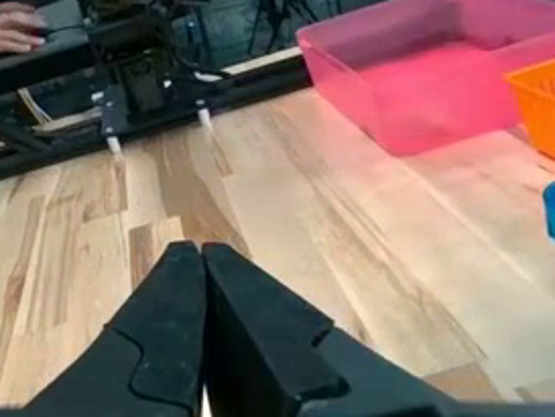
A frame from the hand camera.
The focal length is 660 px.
1. I need to know which is nearer the camera, point (49,269) or point (200,281).
point (200,281)
2. how far point (255,367) from point (379,363)
around 0.5 inches
3. What's the camera's distance to point (379,363)?
around 2.8 inches
4. Looking at this photo, what's the depth of point (253,387)?
around 3.0 inches
5. Can you tell how far point (175,287) is from the camera?
around 3.4 inches
6. Of point (255,367) and point (432,84), which one is farther from the camera?
point (432,84)
